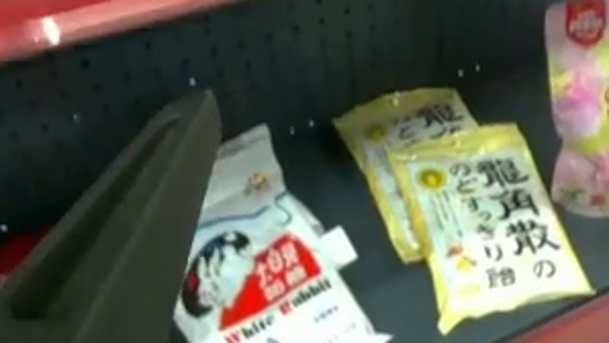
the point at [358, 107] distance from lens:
693 millimetres.
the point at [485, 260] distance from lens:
532 millimetres.
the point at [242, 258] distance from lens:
543 millimetres.
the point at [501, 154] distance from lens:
608 millimetres.
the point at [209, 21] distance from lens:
582 millimetres.
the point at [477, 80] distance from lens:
715 millimetres.
